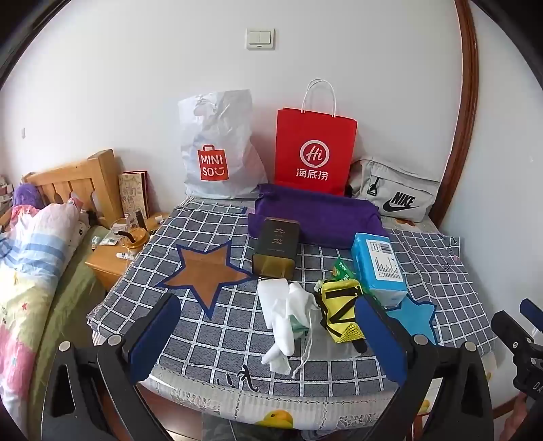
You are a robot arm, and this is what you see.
How much more remote from the camera is the white MINISO bag at (221,149) than the dark tin at (277,247), in inches? Just the number. 4.3
How much more remote from the camera is the folded purple towel at (315,217) than the blue tissue pack at (377,267), in inches? Just the number. 8.6
How much more remote from the camera is the grey Nike bag at (393,193) than the spot at (406,310), in inches? Just the number. 9.0
How much more remote from the camera is the green packet at (341,269) than the white crumpled cloth bag at (288,315), in inches? Just the number. 3.8
How much more remote from the camera is the spot at (284,73) than the spot at (416,347), in inches? Just the number. 17.9
How much more remote from the camera is the spot at (378,145) than the spot at (286,75), in inches? Just the number. 4.0
The red paper bag at (313,149) — depth, in inches? Just the number. 21.6
